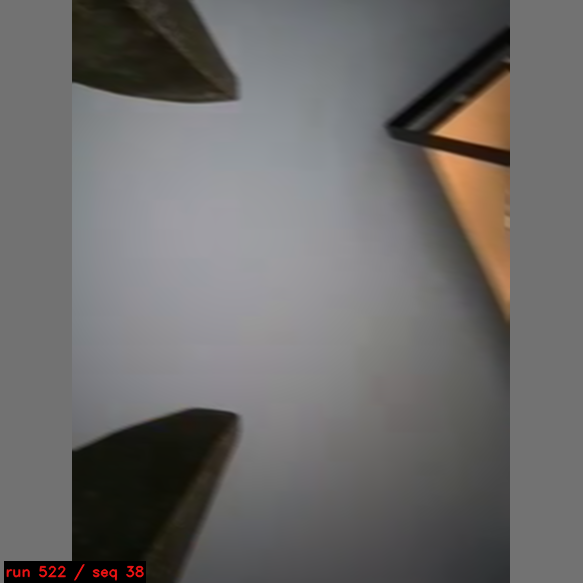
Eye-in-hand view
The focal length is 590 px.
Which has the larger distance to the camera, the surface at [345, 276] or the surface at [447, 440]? surface at [447, 440]
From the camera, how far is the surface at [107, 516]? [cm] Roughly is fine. 8
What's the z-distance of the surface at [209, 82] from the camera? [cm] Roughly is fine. 9
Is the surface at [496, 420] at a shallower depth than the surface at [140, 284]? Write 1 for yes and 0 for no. 0
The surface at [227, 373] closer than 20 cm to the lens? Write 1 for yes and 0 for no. 0
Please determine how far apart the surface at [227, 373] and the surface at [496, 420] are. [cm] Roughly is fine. 28
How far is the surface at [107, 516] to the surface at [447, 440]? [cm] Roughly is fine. 48
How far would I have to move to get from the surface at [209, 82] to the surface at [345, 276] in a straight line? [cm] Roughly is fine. 33
